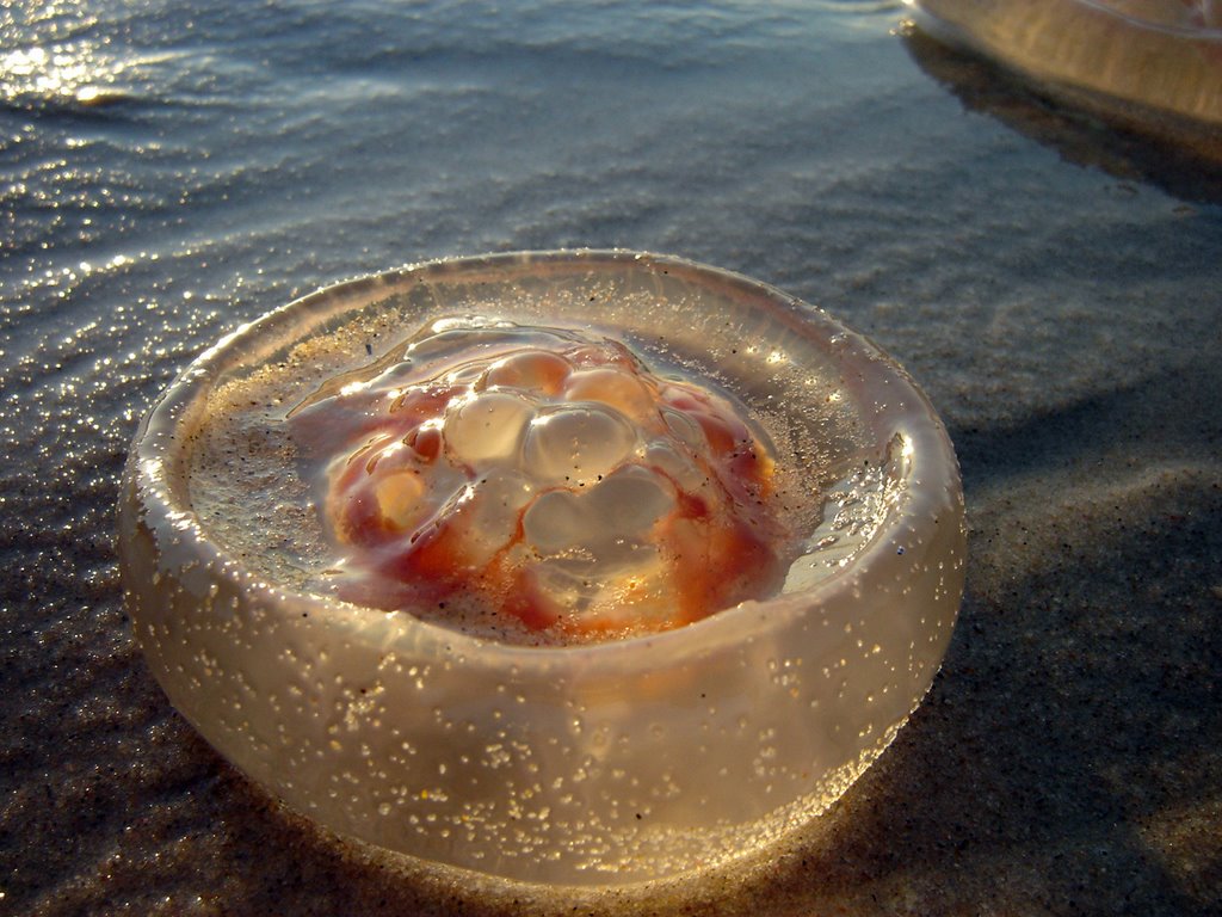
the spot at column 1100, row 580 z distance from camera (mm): 386
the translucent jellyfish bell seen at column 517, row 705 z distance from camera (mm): 267
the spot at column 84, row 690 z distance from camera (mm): 345
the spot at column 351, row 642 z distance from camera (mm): 273
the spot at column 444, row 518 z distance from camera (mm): 301
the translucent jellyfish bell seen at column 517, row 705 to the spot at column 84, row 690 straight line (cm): 12.2
